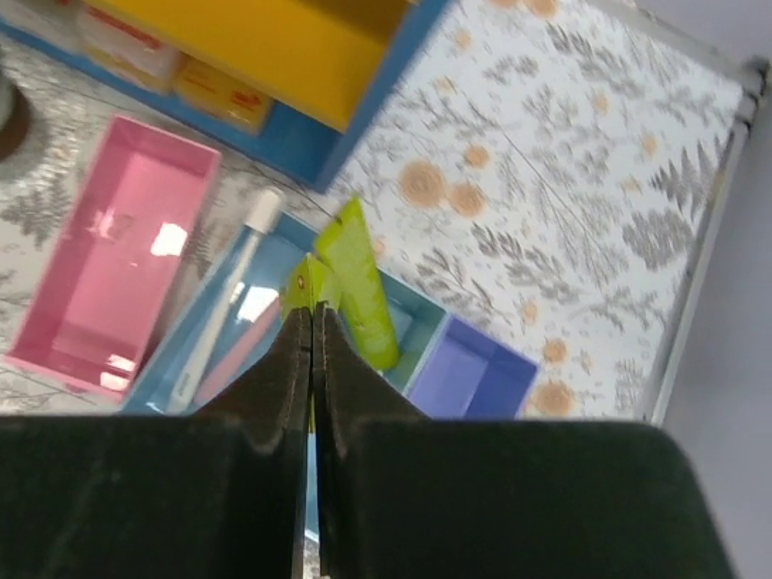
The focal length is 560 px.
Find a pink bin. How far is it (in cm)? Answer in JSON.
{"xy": [89, 331], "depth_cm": 40.1}
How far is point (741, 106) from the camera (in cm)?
52.5
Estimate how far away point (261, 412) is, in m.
0.08
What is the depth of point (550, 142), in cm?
48.3
